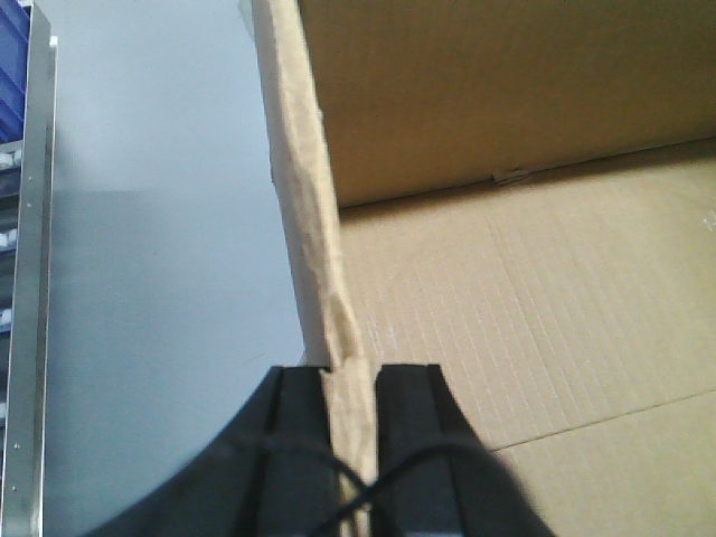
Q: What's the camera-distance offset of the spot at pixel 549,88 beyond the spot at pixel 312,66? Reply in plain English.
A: The spot at pixel 549,88 sits deeper in the scene than the spot at pixel 312,66, by 4.7 cm.
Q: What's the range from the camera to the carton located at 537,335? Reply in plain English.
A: The camera's distance to the carton located at 537,335 comes out to 30.8 cm.
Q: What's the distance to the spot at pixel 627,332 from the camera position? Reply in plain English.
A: The distance between the lens and the spot at pixel 627,332 is 31.0 cm.
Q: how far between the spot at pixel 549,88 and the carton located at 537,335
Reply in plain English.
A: The distance of the spot at pixel 549,88 from the carton located at 537,335 is about 13.2 cm.
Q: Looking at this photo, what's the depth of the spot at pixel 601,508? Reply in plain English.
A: From the viewpoint of this photo, the spot at pixel 601,508 is 27.3 cm away.
